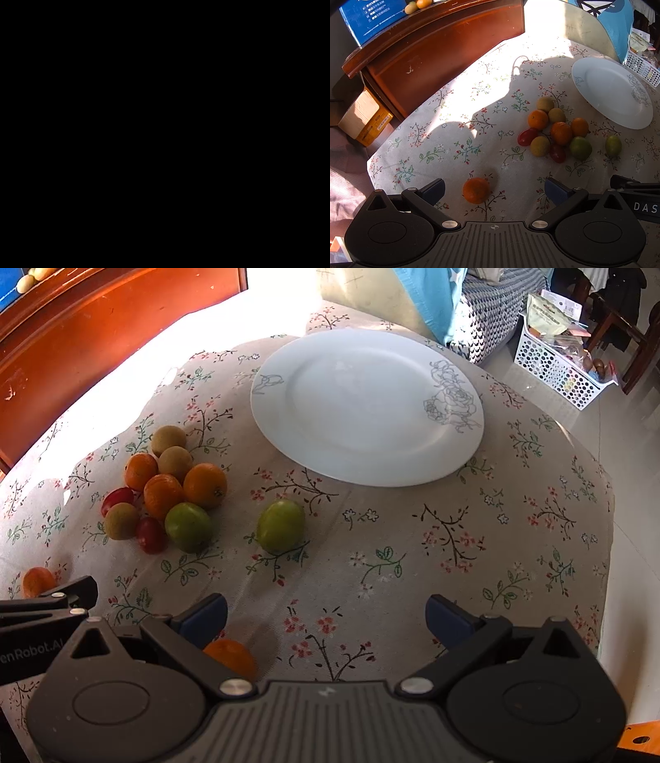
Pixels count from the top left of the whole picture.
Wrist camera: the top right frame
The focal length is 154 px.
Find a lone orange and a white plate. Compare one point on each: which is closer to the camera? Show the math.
Lone orange: at (476, 190), depth ≈ 16.1 cm
White plate: at (598, 102), depth ≈ 21.6 cm
Compare the depths: 16.1 < 21.6
Answer: lone orange
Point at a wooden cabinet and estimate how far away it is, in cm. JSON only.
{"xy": [432, 51], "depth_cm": 24.2}
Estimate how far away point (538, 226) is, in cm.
5.9
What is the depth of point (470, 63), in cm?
33.3
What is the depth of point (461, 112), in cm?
25.5
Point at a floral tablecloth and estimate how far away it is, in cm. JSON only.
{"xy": [453, 127], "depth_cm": 24.1}
